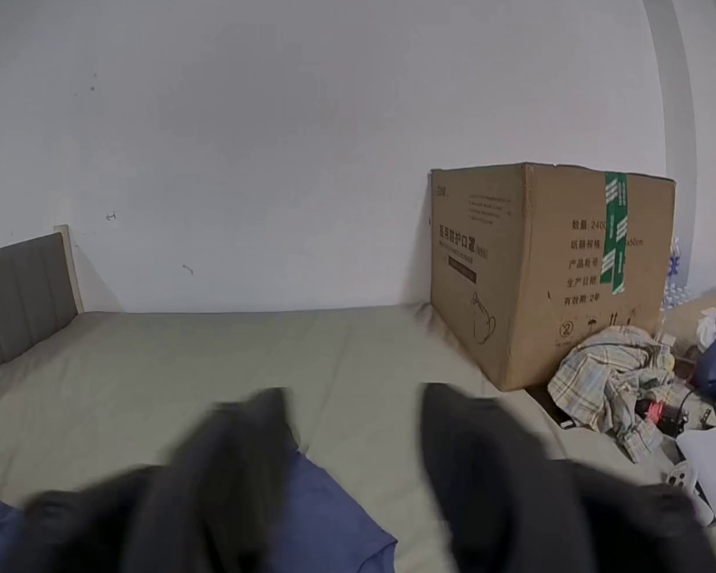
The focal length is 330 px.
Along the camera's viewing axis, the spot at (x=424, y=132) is 957 mm out.
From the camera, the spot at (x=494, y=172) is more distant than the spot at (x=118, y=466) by 183 mm.
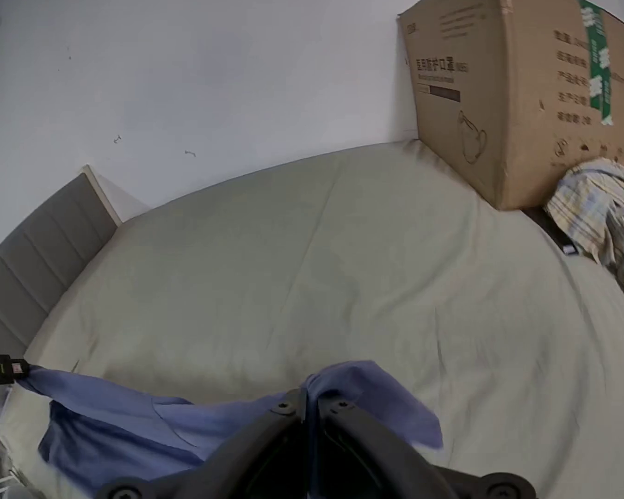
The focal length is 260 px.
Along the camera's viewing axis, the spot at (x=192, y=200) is 974 mm out.
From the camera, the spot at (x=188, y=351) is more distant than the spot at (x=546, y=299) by 94 mm.
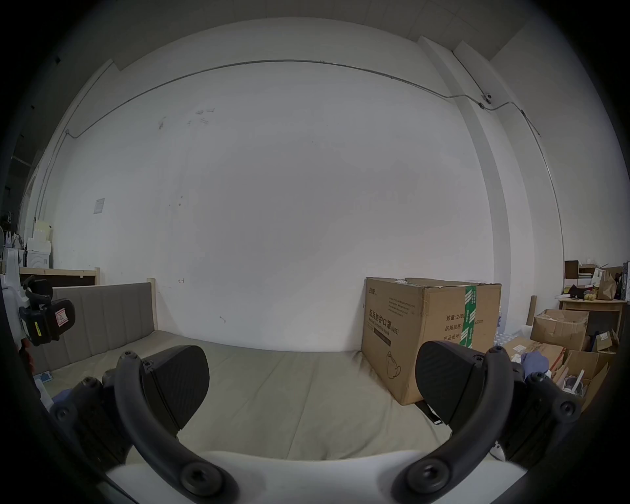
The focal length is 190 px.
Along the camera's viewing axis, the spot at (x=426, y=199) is 1185 mm out.
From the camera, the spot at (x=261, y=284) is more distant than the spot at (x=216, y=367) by 354 mm.
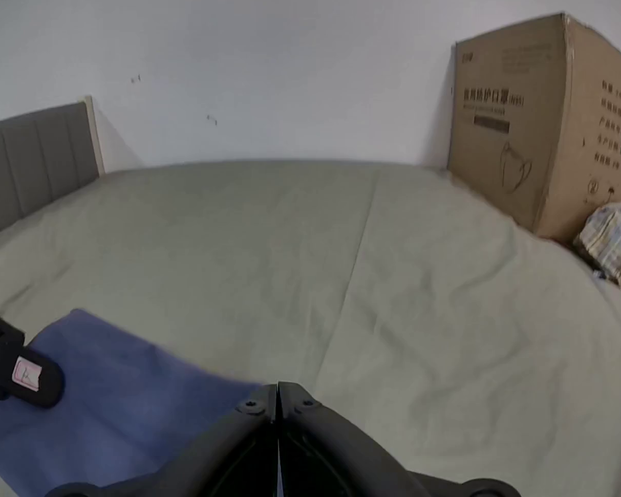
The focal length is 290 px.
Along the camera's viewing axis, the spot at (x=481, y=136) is 761 mm out.
